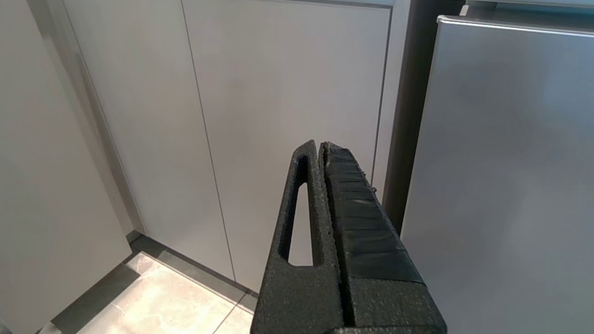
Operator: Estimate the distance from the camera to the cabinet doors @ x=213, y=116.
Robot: 62.6 cm
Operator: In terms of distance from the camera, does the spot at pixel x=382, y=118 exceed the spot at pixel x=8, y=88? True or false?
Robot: false
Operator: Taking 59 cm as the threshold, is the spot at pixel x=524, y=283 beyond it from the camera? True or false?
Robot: false
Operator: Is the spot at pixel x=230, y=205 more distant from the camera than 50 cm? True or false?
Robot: true
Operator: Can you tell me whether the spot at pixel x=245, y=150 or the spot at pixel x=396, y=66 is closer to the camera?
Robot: the spot at pixel x=396, y=66
